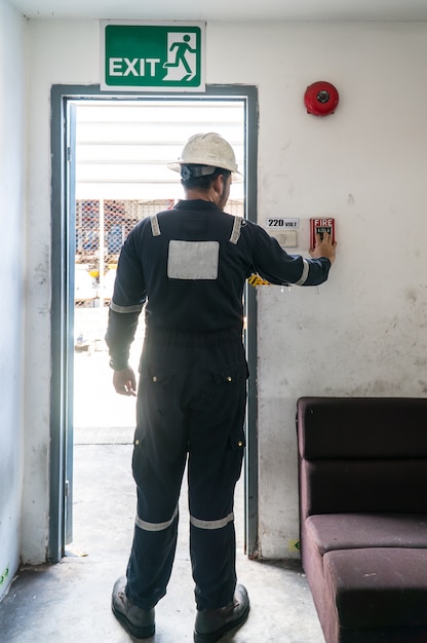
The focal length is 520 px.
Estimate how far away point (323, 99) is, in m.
2.404
